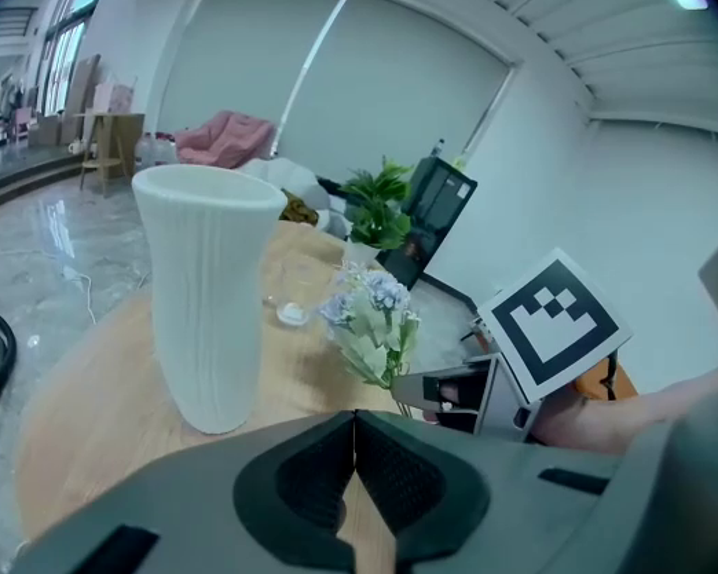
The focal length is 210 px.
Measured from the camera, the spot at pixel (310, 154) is 193 centimetres away.
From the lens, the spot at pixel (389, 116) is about 173 centimetres away.
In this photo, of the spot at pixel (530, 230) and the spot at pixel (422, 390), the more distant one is the spot at pixel (530, 230).
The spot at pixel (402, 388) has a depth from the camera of 18 centimetres.
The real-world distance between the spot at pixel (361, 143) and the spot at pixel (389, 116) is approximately 39 centimetres.
